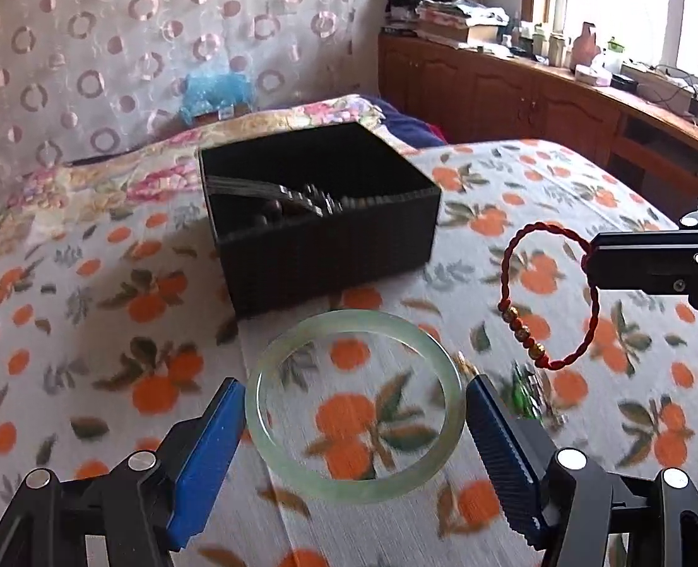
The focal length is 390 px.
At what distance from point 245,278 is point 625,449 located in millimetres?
219

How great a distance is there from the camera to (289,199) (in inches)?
9.29

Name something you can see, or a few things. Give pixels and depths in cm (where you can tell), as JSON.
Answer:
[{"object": "black open box", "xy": [320, 232], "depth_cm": 19.8}, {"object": "orange-print cloth", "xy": [118, 346], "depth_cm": 20.0}, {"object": "pale green jade bangle", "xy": [269, 441]}, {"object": "red cord bracelet", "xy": [509, 264]}, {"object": "wooden cabinet", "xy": [546, 107], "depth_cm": 123.2}]

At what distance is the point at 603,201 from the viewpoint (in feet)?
1.075

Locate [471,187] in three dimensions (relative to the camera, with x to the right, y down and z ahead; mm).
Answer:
(110, -86, 330)

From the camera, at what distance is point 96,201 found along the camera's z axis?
3.134ft

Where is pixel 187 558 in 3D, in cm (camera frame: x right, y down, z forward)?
(-6.7, 11.2, 11.9)

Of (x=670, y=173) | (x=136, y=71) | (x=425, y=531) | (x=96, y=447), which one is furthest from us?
(x=136, y=71)

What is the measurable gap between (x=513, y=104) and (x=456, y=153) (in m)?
1.292

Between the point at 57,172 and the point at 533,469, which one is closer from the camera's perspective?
the point at 533,469

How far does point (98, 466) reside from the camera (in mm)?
145

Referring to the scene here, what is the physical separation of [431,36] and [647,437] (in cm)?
201.9

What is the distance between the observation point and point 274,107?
197.0 centimetres

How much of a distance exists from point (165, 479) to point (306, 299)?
0.161 meters

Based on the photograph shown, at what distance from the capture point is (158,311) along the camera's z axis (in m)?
0.221

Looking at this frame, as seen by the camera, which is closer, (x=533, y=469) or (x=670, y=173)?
(x=533, y=469)

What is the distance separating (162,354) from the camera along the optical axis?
7.77 inches

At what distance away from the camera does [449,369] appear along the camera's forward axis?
0.129 meters
